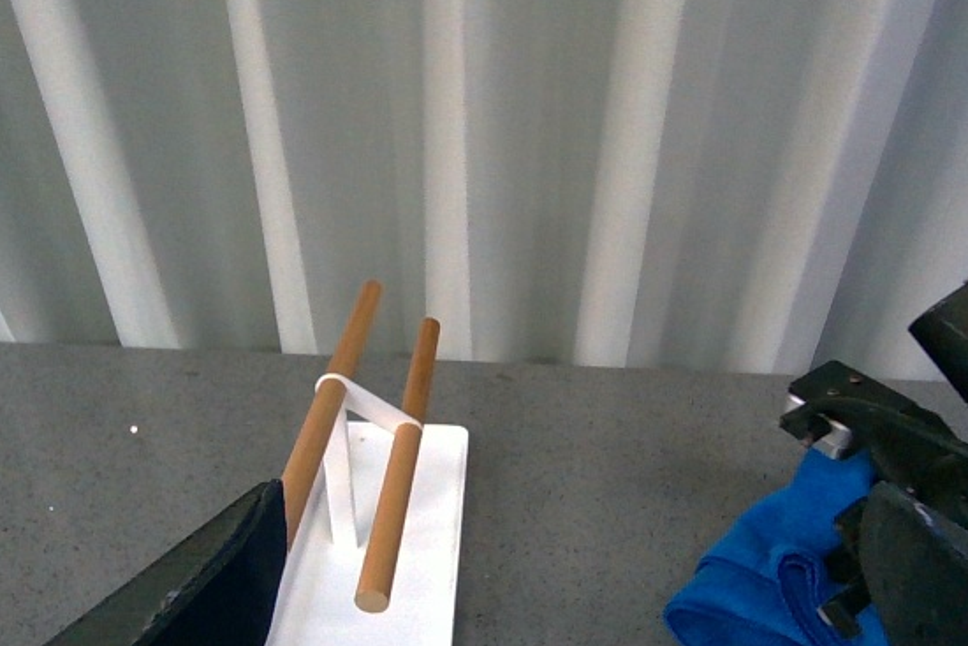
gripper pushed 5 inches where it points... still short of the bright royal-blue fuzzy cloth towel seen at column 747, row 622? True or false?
true
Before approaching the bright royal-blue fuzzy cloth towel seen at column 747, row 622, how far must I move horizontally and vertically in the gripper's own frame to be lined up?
It's 4.6 inches to the right and 8.9 inches down.
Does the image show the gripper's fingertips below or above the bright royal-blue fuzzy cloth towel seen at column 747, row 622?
In the image, the gripper's fingertips are above the bright royal-blue fuzzy cloth towel seen at column 747, row 622.
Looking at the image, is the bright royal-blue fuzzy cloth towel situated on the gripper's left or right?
Looks like right.
